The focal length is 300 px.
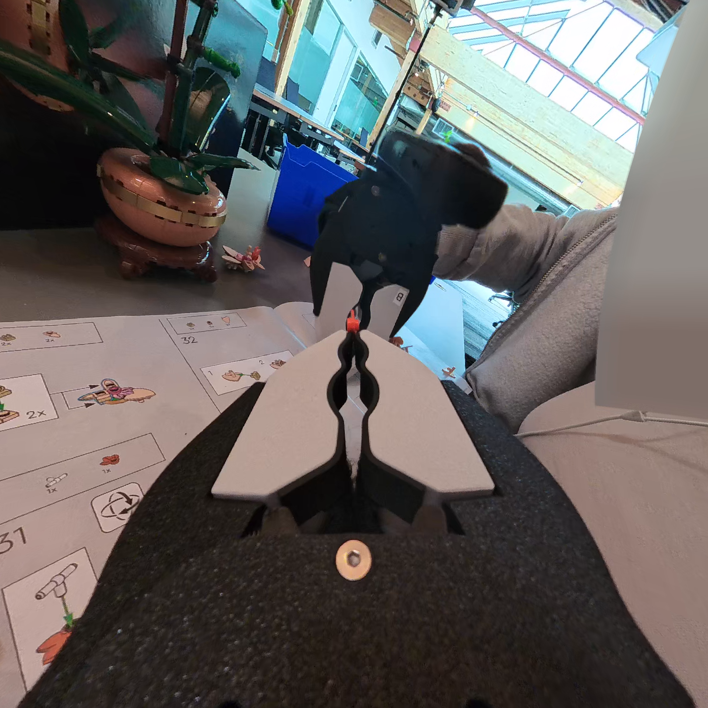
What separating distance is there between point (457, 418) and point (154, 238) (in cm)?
24.6

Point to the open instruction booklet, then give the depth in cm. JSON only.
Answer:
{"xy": [114, 364], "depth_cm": 16.8}

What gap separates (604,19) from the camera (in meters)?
3.77

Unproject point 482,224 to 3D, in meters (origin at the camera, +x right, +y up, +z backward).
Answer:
(0.061, 0.061, -0.140)

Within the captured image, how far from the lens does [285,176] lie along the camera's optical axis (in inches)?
14.96

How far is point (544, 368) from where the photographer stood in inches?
11.69

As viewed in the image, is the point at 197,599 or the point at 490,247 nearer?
the point at 197,599

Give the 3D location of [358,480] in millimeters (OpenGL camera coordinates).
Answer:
(3, -80, -188)

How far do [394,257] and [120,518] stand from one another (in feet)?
0.68

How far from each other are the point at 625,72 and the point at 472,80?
209.2 centimetres

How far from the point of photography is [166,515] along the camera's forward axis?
60mm

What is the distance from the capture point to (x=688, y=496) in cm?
14.4

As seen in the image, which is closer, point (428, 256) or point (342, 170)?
point (428, 256)

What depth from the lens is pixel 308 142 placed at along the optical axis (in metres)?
3.61

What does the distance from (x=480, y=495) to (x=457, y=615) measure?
0.03 meters

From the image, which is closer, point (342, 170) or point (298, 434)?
point (298, 434)

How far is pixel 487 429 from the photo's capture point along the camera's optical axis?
3.08 inches

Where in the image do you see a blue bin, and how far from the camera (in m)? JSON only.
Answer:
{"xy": [306, 191], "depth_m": 0.395}

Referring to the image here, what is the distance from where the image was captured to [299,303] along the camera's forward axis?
12.50 inches
